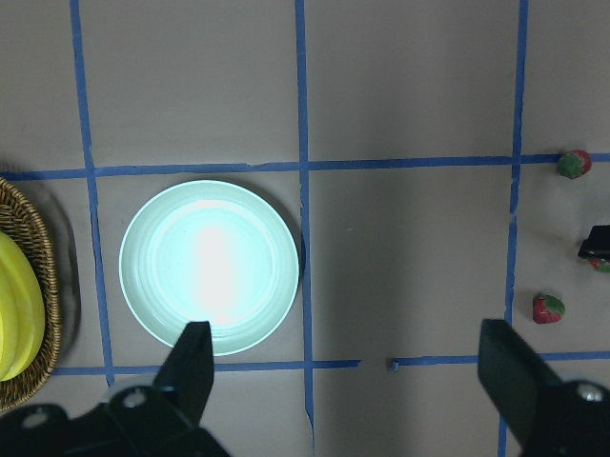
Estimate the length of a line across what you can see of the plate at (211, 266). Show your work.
Physical size ≈ 20.0 cm
Edges: (120, 246), (297, 287)
Size in the image = √((297 - 120)² + (287 - 246)²) = 182 px
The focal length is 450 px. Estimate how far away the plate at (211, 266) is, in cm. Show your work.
Depth = focal length × physical size / size in the image = 450 × 20.0 / 182 = 49.5 cm
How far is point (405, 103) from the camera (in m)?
0.486
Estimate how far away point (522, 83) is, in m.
0.485
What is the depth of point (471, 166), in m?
0.498
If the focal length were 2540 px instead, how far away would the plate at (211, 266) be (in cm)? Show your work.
Depth = focal length × physical size / size in the image = 2540 × 20.0 / 182 = 279.1 cm
